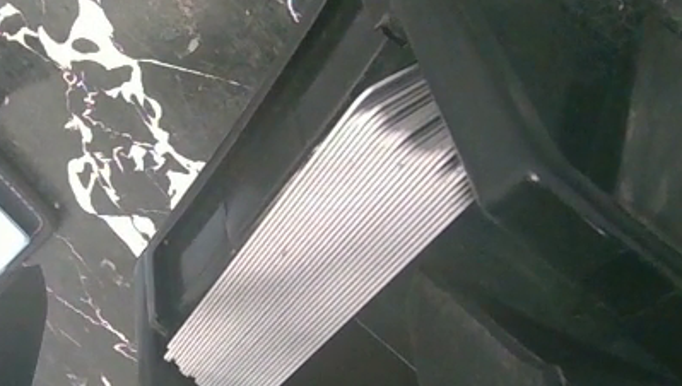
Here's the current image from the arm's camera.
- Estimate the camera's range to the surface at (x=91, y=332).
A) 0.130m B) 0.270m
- B
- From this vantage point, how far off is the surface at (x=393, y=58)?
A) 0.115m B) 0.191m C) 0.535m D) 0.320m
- A
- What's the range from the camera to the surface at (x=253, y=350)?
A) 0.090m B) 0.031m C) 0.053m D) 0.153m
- D
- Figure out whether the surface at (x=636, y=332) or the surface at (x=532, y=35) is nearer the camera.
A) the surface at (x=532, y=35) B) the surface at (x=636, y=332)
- B
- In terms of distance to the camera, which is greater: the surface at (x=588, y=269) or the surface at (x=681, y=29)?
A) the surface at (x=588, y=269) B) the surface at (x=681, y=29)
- B
